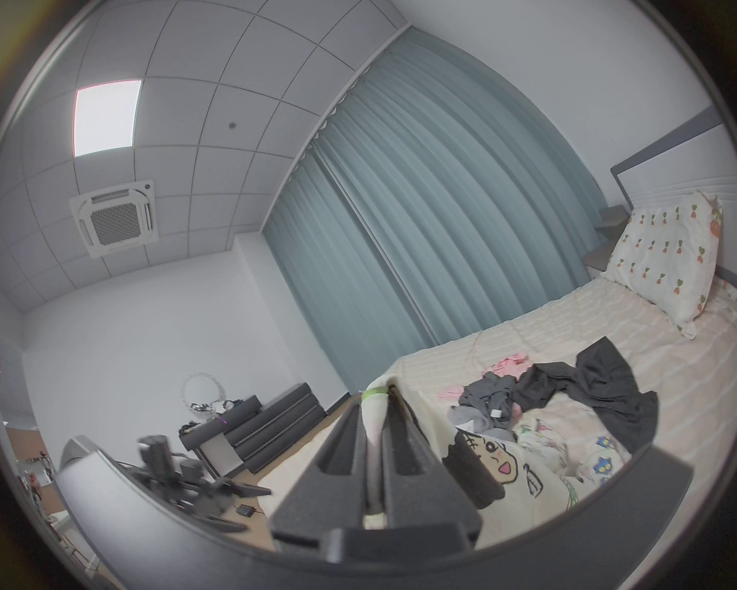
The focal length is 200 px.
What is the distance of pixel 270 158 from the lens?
6.057 ft

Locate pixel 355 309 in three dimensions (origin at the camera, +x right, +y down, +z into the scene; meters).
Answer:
(-0.136, 0.152, 2.185)

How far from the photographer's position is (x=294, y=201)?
7.591ft

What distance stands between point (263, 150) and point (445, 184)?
6.226 feet

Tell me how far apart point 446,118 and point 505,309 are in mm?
1508

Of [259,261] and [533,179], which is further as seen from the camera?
[259,261]

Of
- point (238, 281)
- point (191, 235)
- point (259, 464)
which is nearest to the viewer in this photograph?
point (259, 464)

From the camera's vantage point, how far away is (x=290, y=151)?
1909 mm

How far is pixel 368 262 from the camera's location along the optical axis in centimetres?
191.3

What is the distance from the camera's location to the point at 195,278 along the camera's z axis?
2334mm

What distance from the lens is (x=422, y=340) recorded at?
179.4cm

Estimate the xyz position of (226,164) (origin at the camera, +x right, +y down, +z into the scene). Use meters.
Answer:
(-1.473, -1.362, 1.559)

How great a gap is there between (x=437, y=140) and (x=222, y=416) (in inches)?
126.82

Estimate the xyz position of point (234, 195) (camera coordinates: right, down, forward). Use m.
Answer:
(-1.643, -1.228, 2.006)

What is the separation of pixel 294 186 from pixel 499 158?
223.7 cm

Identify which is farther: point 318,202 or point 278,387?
point 278,387

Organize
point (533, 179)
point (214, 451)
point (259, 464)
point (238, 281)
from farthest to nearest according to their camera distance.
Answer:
point (238, 281) → point (259, 464) → point (214, 451) → point (533, 179)

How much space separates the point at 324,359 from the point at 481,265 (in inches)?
90.94

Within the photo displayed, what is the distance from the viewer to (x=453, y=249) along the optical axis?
142.7cm

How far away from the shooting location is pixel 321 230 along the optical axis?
216.3 cm

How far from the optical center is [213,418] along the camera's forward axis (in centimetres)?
154.3

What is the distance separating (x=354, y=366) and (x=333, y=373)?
46.6 cm

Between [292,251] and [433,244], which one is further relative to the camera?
[292,251]
